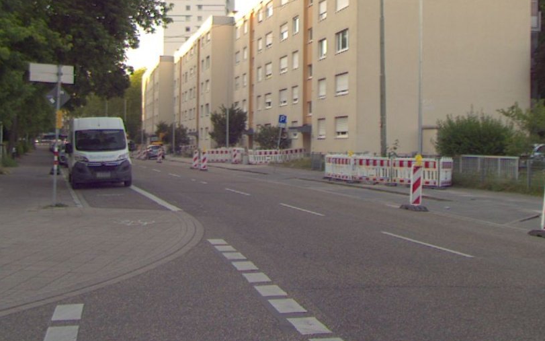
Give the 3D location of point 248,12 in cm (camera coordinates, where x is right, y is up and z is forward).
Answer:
(-263, 1614, 6922)

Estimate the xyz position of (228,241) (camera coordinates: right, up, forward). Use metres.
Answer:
(-0.68, -1.02, 10.02)

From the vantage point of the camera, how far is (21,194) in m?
18.4

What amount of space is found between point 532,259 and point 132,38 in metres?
16.1

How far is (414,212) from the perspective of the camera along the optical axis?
1638 centimetres

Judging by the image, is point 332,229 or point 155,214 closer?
point 332,229

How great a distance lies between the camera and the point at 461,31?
43.5 m

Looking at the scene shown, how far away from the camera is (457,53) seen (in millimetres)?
43335

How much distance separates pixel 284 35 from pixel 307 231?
149 ft

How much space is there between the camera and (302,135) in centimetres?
5211

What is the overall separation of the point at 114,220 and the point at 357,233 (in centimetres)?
448

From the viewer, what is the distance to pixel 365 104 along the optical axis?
4184 centimetres

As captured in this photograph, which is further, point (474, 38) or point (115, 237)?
point (474, 38)

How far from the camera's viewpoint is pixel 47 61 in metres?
18.5

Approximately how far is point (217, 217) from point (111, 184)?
398 inches

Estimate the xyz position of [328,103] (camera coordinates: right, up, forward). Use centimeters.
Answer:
(384, 446, 4586)

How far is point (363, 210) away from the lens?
16.6 meters

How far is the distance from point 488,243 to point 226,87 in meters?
67.3

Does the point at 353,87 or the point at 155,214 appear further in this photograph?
the point at 353,87

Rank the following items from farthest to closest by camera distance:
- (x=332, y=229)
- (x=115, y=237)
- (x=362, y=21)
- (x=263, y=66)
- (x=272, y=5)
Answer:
(x=263, y=66) → (x=272, y=5) → (x=362, y=21) → (x=332, y=229) → (x=115, y=237)

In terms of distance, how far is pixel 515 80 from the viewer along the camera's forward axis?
4462 cm

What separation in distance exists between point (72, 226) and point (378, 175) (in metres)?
17.7

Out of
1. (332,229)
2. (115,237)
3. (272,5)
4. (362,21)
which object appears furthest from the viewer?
(272,5)
